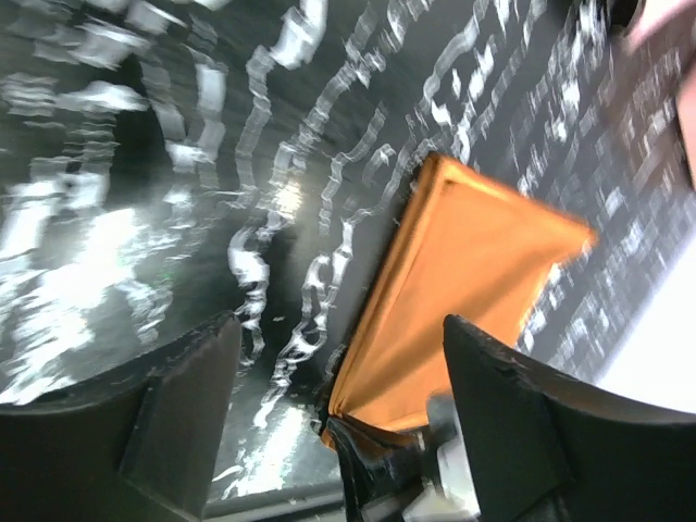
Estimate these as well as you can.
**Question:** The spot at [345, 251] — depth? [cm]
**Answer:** The camera is 26.8 centimetres from the spot at [345, 251].

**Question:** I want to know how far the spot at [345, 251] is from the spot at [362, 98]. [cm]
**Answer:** Roughly 9.1 centimetres.

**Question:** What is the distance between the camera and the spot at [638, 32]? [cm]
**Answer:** Estimated at 30.9 centimetres.

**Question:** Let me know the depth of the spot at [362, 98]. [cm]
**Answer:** That's 22.7 centimetres.

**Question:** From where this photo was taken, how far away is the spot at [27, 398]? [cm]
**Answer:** Its depth is about 19.0 centimetres.

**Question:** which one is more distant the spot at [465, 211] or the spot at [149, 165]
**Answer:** The spot at [465, 211].

